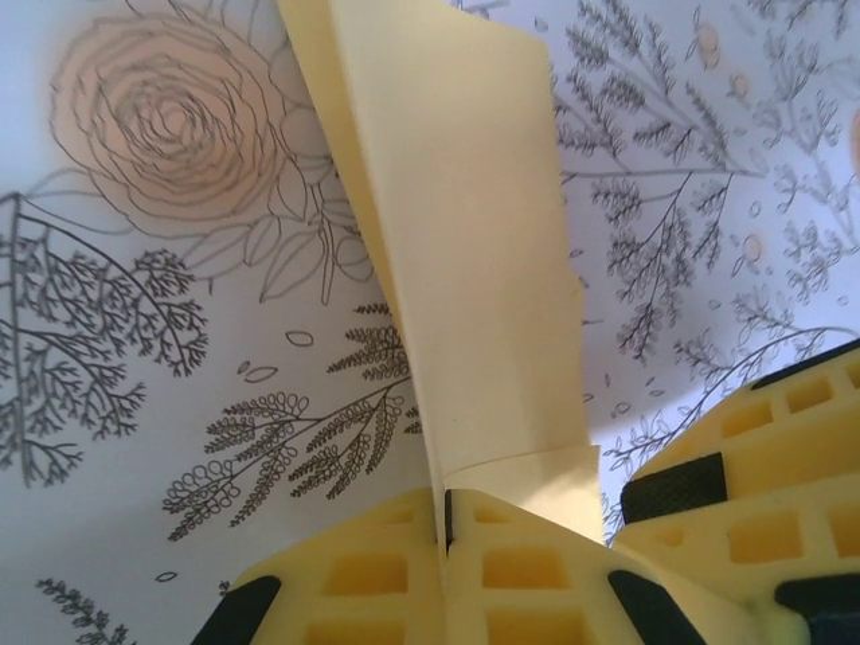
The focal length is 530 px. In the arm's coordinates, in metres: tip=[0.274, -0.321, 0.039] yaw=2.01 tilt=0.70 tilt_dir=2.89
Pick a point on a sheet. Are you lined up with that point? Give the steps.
Sheet: pixel (183, 254)
Spot straight below the gripper: (394, 488)
Offset right in the image ≈ -0.042 m
Offset up in the image ≈ 0.049 m
Image right, in the arm's axes = (cos(yaw), sin(yaw)) = (cos(2.01), sin(2.01)) = (-0.425, 0.905)
Image up, in the arm's axes = (-sin(yaw), cos(yaw)) = (-0.905, -0.425)
Move = offset right * image right + offset up * image up = -0.042 * (-0.425, 0.905) + 0.049 * (-0.905, -0.425) = (-0.026, -0.059) m
New position = tip + move = (0.274, -0.321) + (-0.026, -0.059) = (0.248, -0.380) m
Length of the move = sqrt((-0.026)^2 + (-0.059)^2) = 0.064 m
Lined up (within 0.02 m)? 0.064 >= 0.02, so no
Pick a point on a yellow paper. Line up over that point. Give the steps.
Yellow paper: pixel (432, 94)
Spot straight below the gripper: (394, 488)
Offset right in the image ≈ 0.008 m
Offset up in the image ≈ 0.088 m
Image right, in the arm's axes = (cos(yaw), sin(yaw)) = (cos(2.01), sin(2.01)) = (-0.425, 0.905)
Image up, in the arm's axes = (-sin(yaw), cos(yaw)) = (-0.905, -0.425)
Move = offset right * image right + offset up * image up = 0.008 * (-0.425, 0.905) + 0.088 * (-0.905, -0.425) = (-0.083, -0.030) m
New position = tip + move = (0.274, -0.321) + (-0.083, -0.030) = (0.191, -0.351) m
Length of the move = sqrt((-0.083)^2 + (-0.030)^2) = 0.088 m
Lined up to begin with (within 0.02 m)? 0.088 >= 0.02, so no
